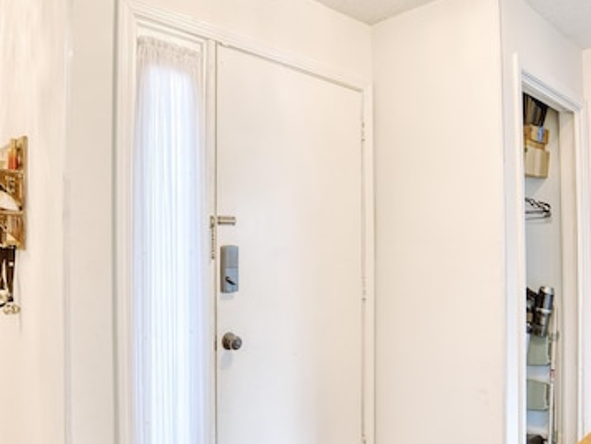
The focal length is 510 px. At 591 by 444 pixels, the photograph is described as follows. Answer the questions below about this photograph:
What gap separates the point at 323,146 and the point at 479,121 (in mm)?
749

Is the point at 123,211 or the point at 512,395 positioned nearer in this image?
the point at 123,211

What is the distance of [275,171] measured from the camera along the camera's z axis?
7.73ft

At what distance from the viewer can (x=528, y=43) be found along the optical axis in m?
2.62

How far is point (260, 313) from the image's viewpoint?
2.26 meters

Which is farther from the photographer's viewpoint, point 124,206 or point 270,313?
point 270,313

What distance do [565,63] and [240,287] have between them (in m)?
2.34

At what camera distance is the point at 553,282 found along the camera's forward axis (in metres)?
3.32

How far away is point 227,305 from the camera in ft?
7.03

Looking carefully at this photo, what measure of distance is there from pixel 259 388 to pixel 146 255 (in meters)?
0.82

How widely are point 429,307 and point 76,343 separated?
5.45 feet

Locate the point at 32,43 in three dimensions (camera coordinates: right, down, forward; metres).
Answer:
(-1.05, -0.71, 2.04)

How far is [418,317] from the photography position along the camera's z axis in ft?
8.52

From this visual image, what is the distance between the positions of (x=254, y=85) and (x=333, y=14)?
2.40 ft

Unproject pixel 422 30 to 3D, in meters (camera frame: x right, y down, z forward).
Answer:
(0.66, -0.98, 2.65)

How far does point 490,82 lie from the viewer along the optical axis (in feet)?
7.82

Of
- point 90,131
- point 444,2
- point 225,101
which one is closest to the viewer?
point 90,131

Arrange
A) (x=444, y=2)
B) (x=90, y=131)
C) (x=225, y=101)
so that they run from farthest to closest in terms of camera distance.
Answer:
(x=444, y=2), (x=225, y=101), (x=90, y=131)

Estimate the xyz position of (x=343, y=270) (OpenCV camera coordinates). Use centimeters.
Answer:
(25, 26, 265)

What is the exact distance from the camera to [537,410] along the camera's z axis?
331cm

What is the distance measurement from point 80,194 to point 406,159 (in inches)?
65.2

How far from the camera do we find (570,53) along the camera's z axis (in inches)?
122
